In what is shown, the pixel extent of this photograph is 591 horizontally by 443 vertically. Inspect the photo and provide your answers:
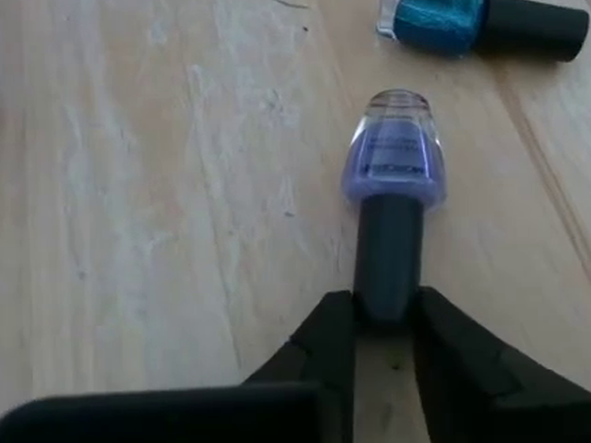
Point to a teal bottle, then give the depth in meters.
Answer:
[477, 18], 0.122 meters

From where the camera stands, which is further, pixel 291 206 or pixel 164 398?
pixel 291 206

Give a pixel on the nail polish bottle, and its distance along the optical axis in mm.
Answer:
[393,165], 105 mm

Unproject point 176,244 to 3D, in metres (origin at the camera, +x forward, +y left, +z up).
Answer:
(0.110, 0.028, -0.006)

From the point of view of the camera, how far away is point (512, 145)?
115 mm

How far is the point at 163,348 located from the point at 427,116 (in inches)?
3.37

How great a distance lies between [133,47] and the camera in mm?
129

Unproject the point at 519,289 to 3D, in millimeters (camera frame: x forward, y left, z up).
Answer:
(101, -54, -17)

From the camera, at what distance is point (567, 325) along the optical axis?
0.322ft

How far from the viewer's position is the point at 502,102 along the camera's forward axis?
12.0cm

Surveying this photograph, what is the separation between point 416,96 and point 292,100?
34mm

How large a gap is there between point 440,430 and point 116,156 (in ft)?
0.324

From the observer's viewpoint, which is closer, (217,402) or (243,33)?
(217,402)

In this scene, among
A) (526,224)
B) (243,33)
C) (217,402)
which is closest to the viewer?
(217,402)

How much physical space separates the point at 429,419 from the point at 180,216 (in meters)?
0.073

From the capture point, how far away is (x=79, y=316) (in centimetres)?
10.5

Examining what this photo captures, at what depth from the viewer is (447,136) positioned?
0.117 meters

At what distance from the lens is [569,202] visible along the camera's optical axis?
0.355ft

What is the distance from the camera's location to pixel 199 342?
0.329 ft
